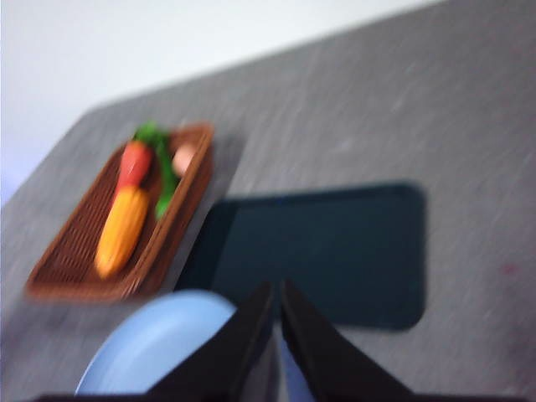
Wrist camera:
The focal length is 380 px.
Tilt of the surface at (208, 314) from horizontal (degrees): 50
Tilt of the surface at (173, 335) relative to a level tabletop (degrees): 17
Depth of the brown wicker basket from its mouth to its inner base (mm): 53
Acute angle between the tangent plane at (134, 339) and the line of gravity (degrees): 38
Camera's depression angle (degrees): 40
